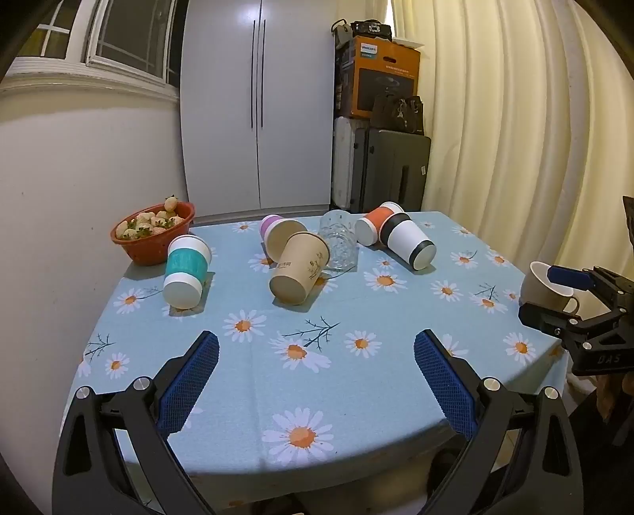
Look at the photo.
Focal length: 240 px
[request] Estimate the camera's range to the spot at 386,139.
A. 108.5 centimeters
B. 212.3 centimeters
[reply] A
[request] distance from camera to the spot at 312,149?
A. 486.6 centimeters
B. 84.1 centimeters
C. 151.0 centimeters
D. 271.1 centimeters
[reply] C
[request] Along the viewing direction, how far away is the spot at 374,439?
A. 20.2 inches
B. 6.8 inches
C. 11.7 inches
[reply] B
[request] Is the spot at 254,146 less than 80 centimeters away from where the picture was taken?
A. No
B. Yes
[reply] A
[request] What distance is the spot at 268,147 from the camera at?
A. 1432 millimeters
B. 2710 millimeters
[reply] A
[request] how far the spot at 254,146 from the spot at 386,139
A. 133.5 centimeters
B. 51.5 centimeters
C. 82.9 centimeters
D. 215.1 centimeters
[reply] C
